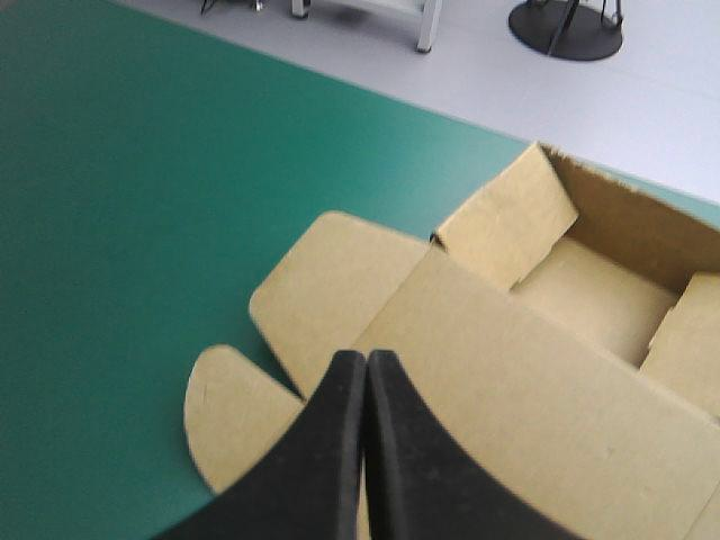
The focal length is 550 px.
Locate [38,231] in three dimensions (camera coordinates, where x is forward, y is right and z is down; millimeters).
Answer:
(613, -350, -14)

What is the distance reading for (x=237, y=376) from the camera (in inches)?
19.41

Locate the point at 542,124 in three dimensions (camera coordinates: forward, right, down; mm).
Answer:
(2026, 667, -434)

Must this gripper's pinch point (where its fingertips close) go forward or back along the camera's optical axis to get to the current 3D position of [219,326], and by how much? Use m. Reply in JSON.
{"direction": "forward", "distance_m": 0.427}

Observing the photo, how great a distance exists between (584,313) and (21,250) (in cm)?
59.0

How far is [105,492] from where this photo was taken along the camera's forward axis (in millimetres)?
451

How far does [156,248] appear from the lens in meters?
0.61

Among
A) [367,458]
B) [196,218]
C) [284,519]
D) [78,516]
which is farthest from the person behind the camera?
[196,218]

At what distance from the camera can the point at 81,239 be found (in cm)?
60.9

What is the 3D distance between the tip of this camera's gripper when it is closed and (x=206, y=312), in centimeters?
46.4

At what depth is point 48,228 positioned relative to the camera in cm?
61.6

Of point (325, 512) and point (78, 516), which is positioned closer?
point (325, 512)

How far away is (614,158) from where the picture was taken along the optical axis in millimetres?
1928

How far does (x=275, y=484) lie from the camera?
0.232 feet

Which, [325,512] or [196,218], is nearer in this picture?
[325,512]

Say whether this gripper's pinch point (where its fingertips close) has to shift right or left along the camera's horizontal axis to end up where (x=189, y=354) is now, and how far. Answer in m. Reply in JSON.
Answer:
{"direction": "left", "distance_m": 0.162}

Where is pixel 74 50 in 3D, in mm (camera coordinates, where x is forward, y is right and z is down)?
(826, -418, -285)

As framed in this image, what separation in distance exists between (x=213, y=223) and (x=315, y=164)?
0.15 m

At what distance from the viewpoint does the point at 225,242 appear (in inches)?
24.21

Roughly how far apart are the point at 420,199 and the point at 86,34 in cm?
58.6

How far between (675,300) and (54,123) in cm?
76.4

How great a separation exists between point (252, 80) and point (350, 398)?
0.77 metres

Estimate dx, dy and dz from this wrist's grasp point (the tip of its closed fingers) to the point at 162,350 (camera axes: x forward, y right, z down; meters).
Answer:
(0.408, -0.188, 0.069)

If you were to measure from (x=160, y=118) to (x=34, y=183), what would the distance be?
172 millimetres

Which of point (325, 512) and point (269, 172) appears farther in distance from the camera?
point (269, 172)

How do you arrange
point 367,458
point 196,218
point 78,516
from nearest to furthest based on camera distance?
point 367,458 < point 78,516 < point 196,218

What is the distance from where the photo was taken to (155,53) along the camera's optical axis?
0.83m
